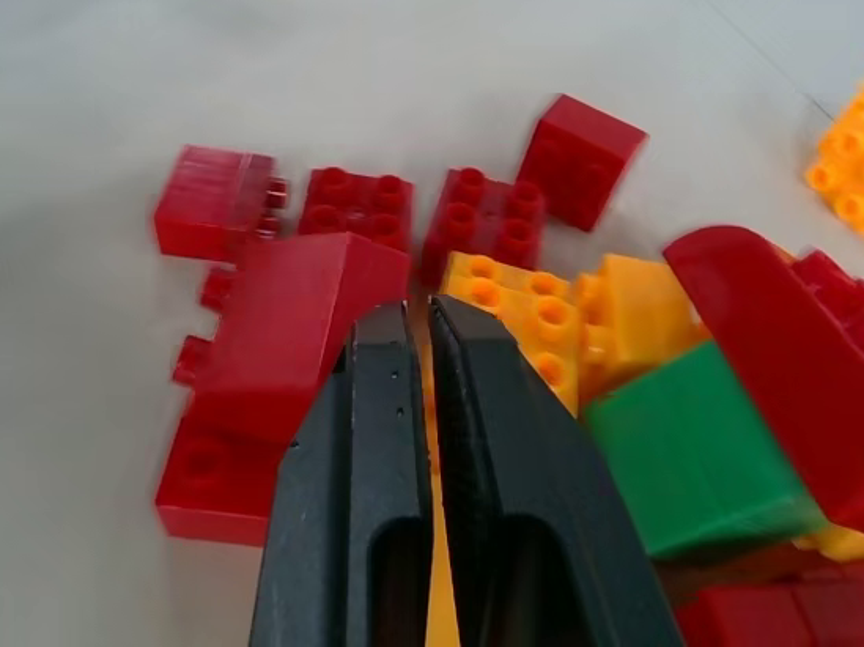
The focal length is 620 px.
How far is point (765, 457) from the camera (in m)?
0.106
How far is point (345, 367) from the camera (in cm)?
7.7
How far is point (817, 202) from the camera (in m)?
0.224
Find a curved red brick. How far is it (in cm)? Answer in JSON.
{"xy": [781, 348], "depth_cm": 11.0}
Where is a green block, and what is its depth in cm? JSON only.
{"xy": [696, 458], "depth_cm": 11.6}
